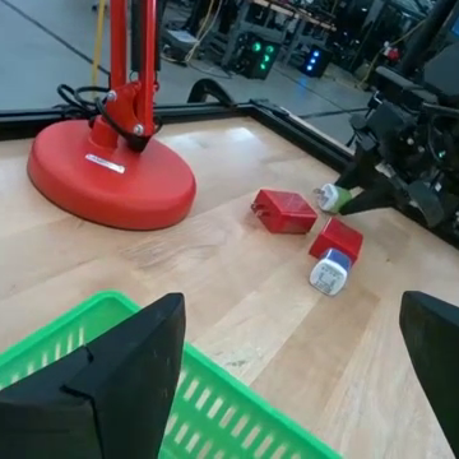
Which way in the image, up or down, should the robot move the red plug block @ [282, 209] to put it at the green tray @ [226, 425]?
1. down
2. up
1
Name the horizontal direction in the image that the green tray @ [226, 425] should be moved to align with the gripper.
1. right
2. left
1
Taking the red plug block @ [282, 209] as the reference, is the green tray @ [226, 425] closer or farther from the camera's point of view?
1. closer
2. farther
1
